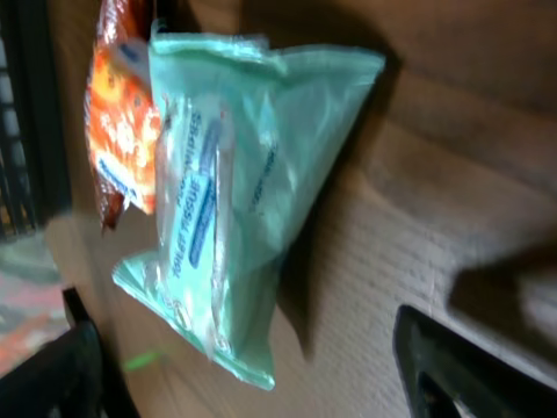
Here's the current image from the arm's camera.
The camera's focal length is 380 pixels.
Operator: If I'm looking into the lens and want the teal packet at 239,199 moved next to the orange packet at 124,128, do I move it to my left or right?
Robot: right
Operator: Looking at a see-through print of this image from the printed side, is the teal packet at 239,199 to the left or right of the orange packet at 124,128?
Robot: right
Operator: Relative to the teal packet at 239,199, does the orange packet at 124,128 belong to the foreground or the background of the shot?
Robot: the background
